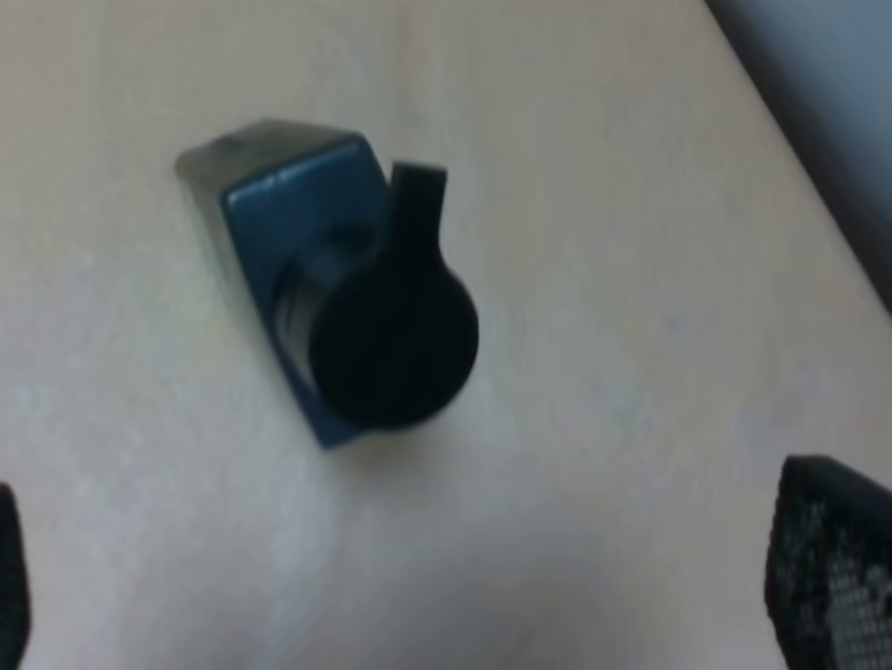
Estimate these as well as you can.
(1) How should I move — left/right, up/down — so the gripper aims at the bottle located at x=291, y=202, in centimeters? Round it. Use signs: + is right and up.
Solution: -2, +2
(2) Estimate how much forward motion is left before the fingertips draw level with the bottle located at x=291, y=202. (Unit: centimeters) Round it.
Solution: 9
